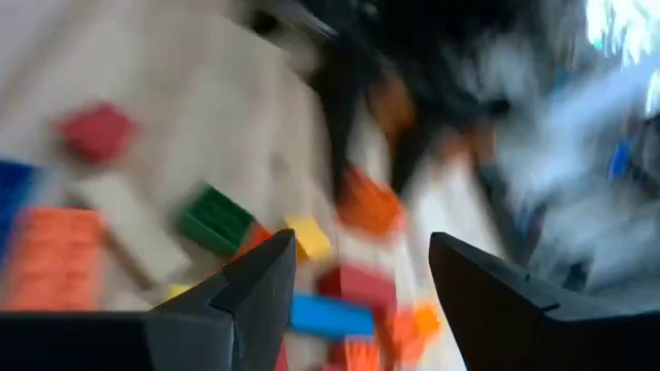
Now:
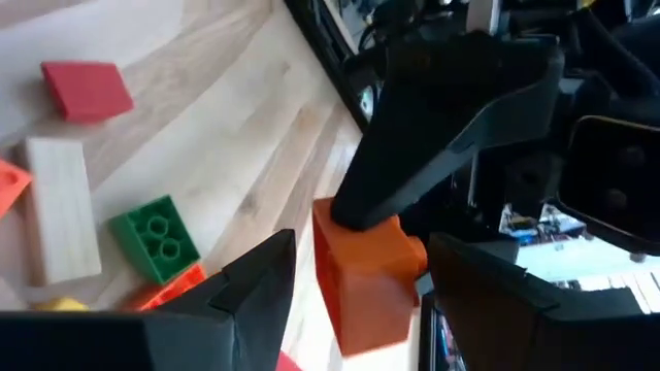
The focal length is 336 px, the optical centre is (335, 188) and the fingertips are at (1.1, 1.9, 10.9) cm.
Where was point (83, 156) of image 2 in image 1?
[127, 183]
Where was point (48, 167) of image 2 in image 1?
[106, 201]
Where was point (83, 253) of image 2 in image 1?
[168, 253]
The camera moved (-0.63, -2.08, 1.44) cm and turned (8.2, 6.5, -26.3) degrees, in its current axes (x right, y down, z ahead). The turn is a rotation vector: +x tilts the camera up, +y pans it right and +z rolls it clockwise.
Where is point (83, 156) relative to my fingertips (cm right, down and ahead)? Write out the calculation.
Same point in image 1: (127, 183)
Lens distortion: small
Corrected for the turn = (127, 183) rotated by (-8.2, -6.5, 26.3) degrees = (89, 124)
Shift in y = 124 - 156 = -32 px
Pixels from centre = 124 - 188 = -64 px
Depth = (focal length * move down - pixels from centre * move ahead) / shift = (336 * (-2.08) - (-64) * 1.44) / (-32) = (-698.88 - (-92.16)) / (-32) = -606.72 / (-32) = 19.0 cm
Right of the camera ≈ -14.5 cm
Down from the camera ≈ -1.9 cm
From the fingertips = (right, down, depth) - fingertips = (-14.5, -1.9, 19.0) - (1.1, 1.9, 10.9) = (-15.6, -3.8, 8.1) cm
Between the fingers? no
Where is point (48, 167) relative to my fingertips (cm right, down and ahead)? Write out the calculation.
Same point in image 1: (106, 201)
Lens distortion: small
Corrected for the turn = (106, 201) rotated by (-8.2, -6.5, 26.3) degrees = (57, 130)
Shift in y = 130 - 167 = -37 px
Pixels from centre = 130 - 188 = -58 px
Depth = (focal length * move down - pixels from centre * move ahead) / shift = (336 * (-2.08) - (-58) * 1.44) / (-37) = (-698.88 - (-83.52)) / (-37) = -615.36 / (-37) = 16.6 cm
Right of the camera ≈ -14.4 cm
Down from the camera ≈ -1.1 cm
From the fingertips = (right, down, depth) - fingertips = (-14.4, -1.1, 16.6) - (1.1, 1.9, 10.9) = (-15.5, -3.0, 5.7) cm
Between the fingers? no
